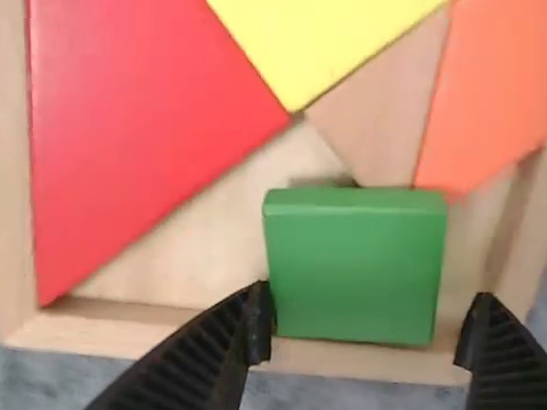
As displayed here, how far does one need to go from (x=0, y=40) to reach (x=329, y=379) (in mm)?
106

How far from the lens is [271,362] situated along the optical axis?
12.6 cm

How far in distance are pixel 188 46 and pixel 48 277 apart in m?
0.06

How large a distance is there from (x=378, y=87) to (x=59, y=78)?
62 millimetres

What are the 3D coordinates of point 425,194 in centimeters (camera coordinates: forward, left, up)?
(10.3, -3.1, 0.2)

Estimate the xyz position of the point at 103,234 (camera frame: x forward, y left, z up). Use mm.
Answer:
(115, 37, -6)

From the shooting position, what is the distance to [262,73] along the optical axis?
9.9 centimetres

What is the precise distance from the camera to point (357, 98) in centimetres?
10.1

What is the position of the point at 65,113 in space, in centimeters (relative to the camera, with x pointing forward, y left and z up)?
(10.6, 4.1, 1.8)

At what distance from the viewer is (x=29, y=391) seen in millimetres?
134

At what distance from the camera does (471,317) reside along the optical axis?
0.11m

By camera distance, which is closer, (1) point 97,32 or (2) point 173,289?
(1) point 97,32

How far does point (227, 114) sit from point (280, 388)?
0.243ft

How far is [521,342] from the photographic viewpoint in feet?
0.32

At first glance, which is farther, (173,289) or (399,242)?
(173,289)

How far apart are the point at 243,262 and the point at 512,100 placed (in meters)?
0.07

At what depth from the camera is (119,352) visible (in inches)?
4.87

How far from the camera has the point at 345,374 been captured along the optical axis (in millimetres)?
126

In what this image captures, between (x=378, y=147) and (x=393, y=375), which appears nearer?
(x=378, y=147)

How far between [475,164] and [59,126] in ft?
0.28

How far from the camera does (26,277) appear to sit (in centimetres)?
11.8
